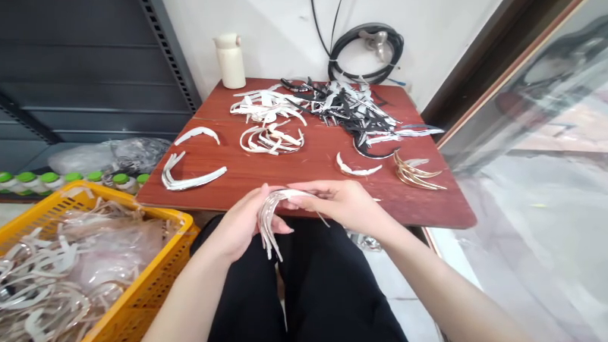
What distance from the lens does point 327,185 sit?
313 mm

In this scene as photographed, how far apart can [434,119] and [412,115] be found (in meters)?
0.163

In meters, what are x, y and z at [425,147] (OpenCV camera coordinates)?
(0.272, -0.073, 0.552)

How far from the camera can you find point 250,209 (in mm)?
301

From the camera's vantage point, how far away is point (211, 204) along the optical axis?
40.0 centimetres

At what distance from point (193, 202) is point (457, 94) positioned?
0.746 meters

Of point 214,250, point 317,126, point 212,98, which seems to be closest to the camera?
point 214,250

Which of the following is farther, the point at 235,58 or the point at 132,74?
the point at 132,74

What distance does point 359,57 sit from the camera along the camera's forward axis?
65.9 cm

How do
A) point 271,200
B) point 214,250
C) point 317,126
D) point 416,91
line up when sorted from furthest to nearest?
point 416,91
point 317,126
point 271,200
point 214,250

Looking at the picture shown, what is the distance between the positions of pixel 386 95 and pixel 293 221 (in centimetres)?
56.4

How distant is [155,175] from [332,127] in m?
0.406

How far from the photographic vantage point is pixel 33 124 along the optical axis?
89.4 centimetres

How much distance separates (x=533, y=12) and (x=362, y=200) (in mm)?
632

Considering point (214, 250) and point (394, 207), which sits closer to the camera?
point (214, 250)

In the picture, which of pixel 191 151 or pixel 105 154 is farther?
pixel 105 154

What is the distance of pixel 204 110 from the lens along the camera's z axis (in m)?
0.590

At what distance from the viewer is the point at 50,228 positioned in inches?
27.47

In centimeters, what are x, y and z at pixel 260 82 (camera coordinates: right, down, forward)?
(-13.8, -37.1, 70.4)

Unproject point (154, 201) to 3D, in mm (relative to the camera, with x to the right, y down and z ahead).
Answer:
(-250, 67, 400)

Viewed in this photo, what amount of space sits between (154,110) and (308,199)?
80.4 cm

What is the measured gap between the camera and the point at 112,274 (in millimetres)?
595

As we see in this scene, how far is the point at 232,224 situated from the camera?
0.284m
